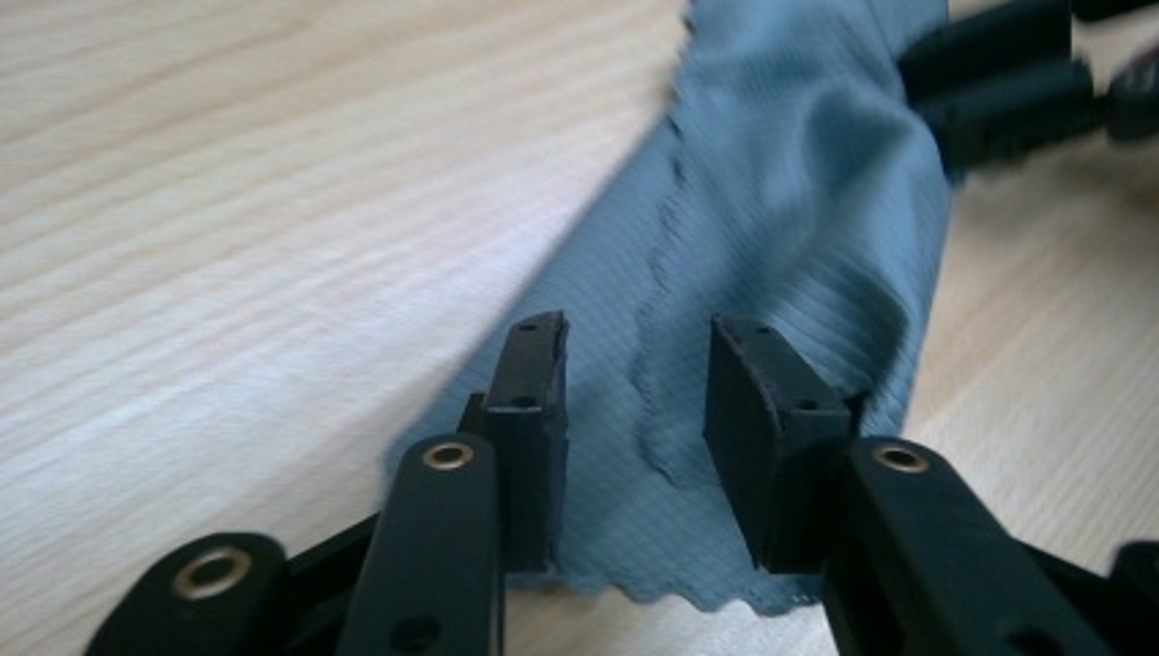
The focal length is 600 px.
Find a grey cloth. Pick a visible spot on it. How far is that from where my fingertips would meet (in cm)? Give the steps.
Where the fingertips would meet: pixel (630, 368), depth ≈ 11.4 cm
Grey cloth: pixel (769, 211), depth ≈ 15.5 cm
Ahead = object depth - fingertip depth = 15.5 - 11.4 = 4.1 cm
Right of the fingertips ≈ 4.0 cm
Down from the fingertips ≈ -3.8 cm
Distance = sqrt(ahead^2 + right^2 + down^2) = sqrt(4.1^2 + 4.0^2 + (-3.8)^2) = 6.9 cm
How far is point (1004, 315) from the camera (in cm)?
16.3
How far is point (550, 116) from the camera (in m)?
0.159
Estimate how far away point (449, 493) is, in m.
0.063
